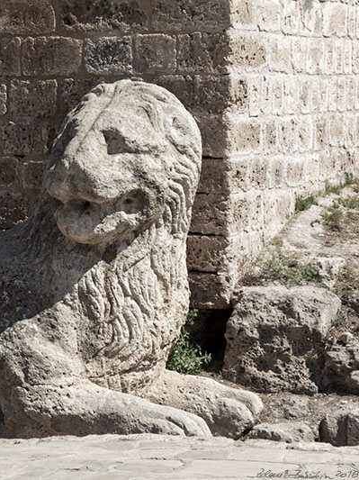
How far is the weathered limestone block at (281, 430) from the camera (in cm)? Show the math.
Endpoints: (245, 438), (317, 435)
Physical size ≈ 34.7 cm
Size in pixels = √((317 − 245)² + (438 − 435)²) = 72 px
Focal length ≈ 2050 px
Distance = focal length × physical size ÷ size in pixels = 2050 × 34.7 ÷ 72 = 988.0 cm
